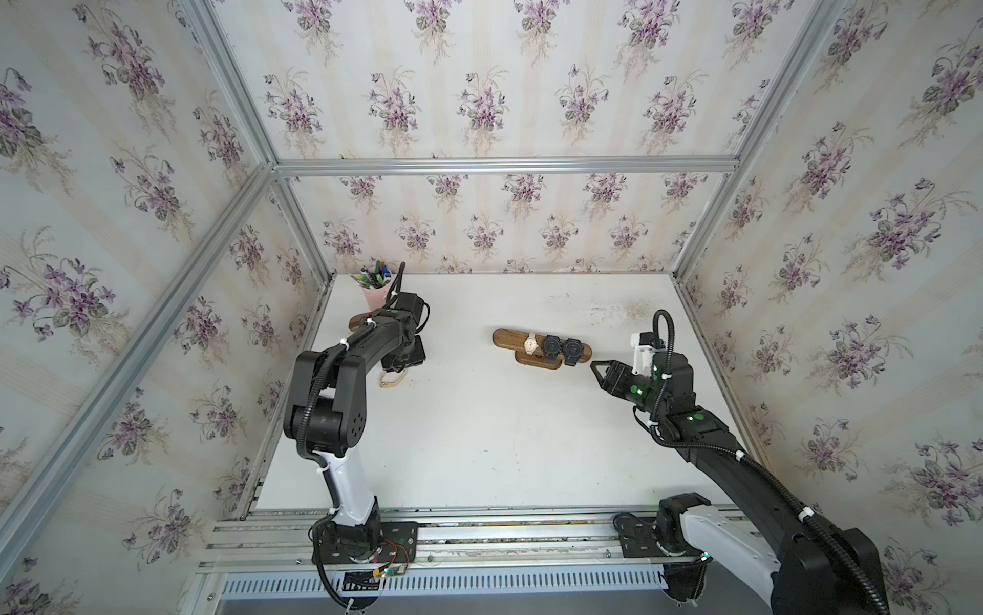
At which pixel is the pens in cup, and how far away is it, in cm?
(377, 279), 103.4 cm
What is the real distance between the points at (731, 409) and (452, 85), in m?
1.033
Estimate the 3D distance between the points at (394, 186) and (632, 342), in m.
0.738
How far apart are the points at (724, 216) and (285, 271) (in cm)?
123.8
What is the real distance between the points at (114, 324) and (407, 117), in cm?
69.3
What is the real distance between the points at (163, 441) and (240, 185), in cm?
54.9
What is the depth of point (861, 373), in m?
0.685
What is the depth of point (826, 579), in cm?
38.7
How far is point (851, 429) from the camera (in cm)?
70.7
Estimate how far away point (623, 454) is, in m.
0.861
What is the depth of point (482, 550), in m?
0.734
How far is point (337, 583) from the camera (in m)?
0.701
